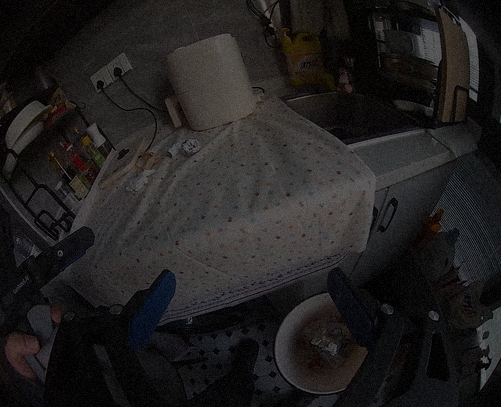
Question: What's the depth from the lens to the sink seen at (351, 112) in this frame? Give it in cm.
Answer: 53.0 cm.

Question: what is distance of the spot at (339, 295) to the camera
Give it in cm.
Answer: 8.9 cm.

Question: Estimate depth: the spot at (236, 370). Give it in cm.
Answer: 72.9 cm.

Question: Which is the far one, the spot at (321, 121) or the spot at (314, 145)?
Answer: The spot at (321, 121).

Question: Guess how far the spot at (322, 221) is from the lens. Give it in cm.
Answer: 28.4 cm.

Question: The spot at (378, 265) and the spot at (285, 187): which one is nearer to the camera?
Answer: The spot at (285, 187).

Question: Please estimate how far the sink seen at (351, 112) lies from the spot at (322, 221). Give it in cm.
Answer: 49.5 cm.

